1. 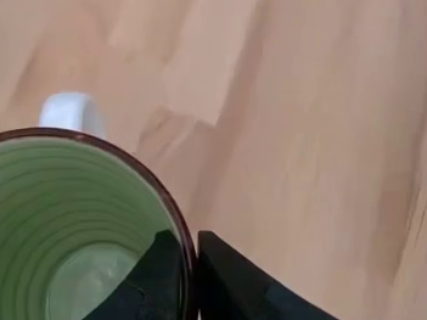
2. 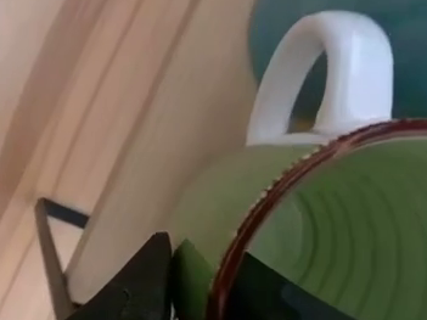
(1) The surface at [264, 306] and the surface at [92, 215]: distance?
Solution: 4.6 in
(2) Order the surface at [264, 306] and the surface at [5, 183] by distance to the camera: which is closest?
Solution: the surface at [264, 306]
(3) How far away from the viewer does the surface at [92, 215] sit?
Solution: 6.6 in
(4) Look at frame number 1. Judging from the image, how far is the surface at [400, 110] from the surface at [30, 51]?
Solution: 10.5 in
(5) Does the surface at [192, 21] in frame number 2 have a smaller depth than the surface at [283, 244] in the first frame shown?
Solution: yes
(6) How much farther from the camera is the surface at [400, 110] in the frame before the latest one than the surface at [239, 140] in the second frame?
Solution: 4.3 in
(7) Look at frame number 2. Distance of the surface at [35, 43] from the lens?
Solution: 10.8 in
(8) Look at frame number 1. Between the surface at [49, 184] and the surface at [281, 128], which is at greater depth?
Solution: the surface at [281, 128]
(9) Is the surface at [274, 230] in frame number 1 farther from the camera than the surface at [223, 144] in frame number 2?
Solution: yes
